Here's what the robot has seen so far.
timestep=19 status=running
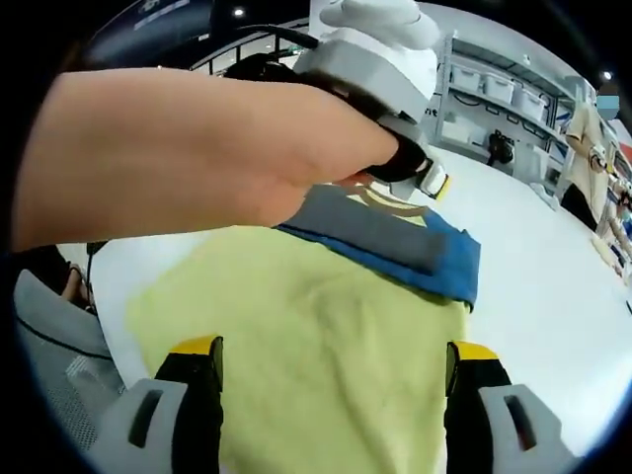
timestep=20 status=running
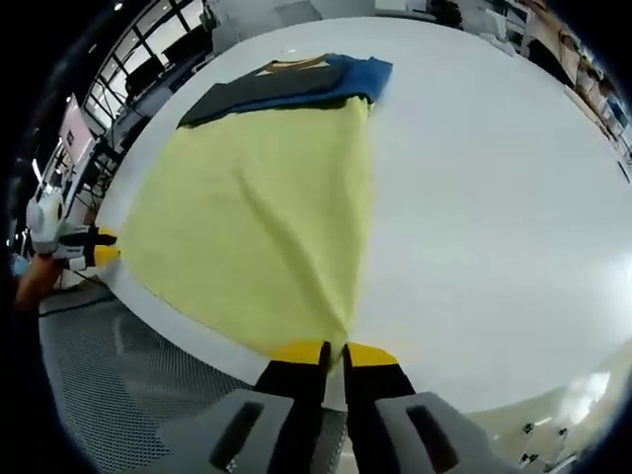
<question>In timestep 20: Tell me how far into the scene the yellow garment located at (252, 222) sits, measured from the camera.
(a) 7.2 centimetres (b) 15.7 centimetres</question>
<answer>b</answer>
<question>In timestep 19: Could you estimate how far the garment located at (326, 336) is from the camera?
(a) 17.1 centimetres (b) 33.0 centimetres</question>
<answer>a</answer>
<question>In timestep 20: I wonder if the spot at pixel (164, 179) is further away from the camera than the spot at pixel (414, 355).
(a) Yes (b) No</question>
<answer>a</answer>
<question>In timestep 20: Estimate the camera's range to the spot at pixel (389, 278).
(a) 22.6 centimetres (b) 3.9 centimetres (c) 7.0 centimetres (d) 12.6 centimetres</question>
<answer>d</answer>
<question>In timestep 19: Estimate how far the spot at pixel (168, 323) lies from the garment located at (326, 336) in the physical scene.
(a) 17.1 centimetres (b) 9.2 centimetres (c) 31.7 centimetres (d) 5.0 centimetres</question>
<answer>a</answer>
